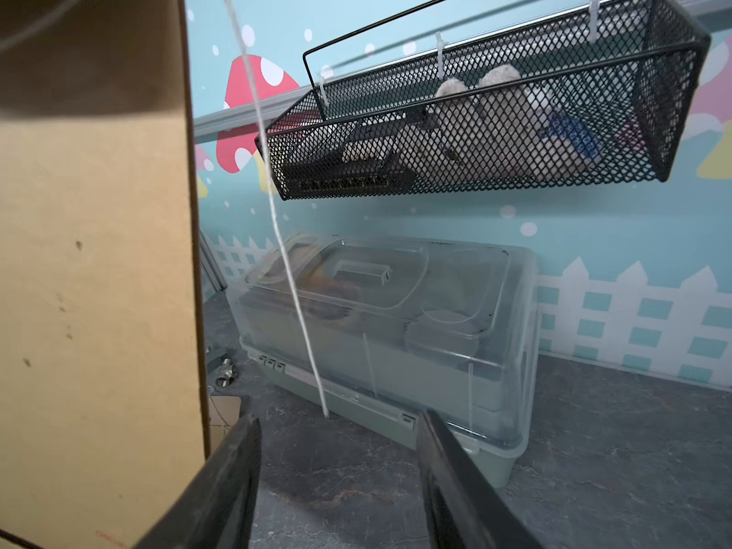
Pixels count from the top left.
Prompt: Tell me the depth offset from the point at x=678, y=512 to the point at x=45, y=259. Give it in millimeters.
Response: -250 mm

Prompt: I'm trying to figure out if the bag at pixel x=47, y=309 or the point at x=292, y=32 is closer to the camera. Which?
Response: the bag at pixel x=47, y=309

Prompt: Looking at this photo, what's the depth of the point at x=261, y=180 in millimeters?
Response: 634 mm

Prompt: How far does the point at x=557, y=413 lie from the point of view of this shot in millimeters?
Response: 459 mm

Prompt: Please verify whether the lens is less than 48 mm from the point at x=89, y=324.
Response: no

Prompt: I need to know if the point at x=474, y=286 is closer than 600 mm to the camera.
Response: yes

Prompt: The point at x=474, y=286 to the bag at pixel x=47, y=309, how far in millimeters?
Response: 354 mm

